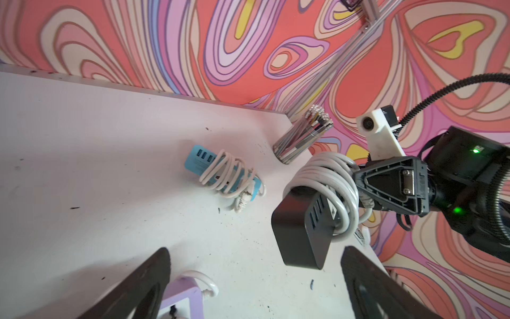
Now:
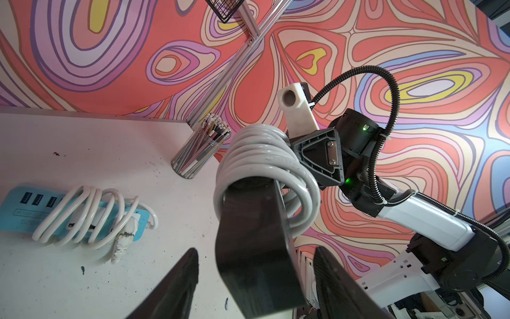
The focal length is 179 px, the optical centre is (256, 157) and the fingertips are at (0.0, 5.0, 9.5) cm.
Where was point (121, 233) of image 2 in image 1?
[244, 191]
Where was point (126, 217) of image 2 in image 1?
[248, 181]
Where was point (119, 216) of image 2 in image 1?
[243, 178]
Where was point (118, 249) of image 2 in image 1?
[242, 202]
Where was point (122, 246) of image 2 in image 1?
[244, 201]
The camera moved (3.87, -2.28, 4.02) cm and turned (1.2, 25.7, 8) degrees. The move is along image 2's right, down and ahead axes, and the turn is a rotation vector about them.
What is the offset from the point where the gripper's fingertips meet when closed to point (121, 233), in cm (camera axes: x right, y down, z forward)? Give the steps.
Same point in image 1: (244, 191)
Lens distortion: small
Corrected for the turn = (244, 191) rotated by (-1.2, -25.7, -8) degrees = (161, 208)
Disparity in x = 161 − 121 = 40 px
Pixels from centre = 161 − 256 = -95 px
Depth = (focal length × move right − pixels from centre × move ahead) ÷ disparity = (179 × 3.87 − (-95) × 4.02) ÷ 40 = (692.73 − (-381.9)) ÷ 40 = 1074.63 ÷ 40 = 26.9 cm
Right of the camera ≈ -20.4 cm
Down from the camera ≈ 10.8 cm
From the fingertips = (right, down, depth) − fingertips = (-20.4, 10.8, 26.9) − (0.0, 5.0, 9.5) = (-20.4, 5.8, 17.4) cm
Between the fingers? no
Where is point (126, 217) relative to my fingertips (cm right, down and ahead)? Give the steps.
Same point in image 1: (248, 181)
Lens distortion: small
Corrected for the turn = (248, 181) rotated by (-1.2, -25.7, -8) degrees = (164, 195)
Disparity in x = 164 − 126 = 38 px
Pixels from centre = 164 − 256 = -92 px
Depth = (focal length × move right − pixels from centre × move ahead) ÷ disparity = (179 × 3.87 − (-92) × 4.02) ÷ 38 = (692.73 − (-369.84)) ÷ 38 = 1062.57 ÷ 38 = 28.0 cm
Right of the camera ≈ -20.4 cm
Down from the camera ≈ 8.9 cm
From the fingertips = (right, down, depth) − fingertips = (-20.4, 8.9, 28.0) − (0.0, 5.0, 9.5) = (-20.4, 3.9, 18.5) cm
Between the fingers? no
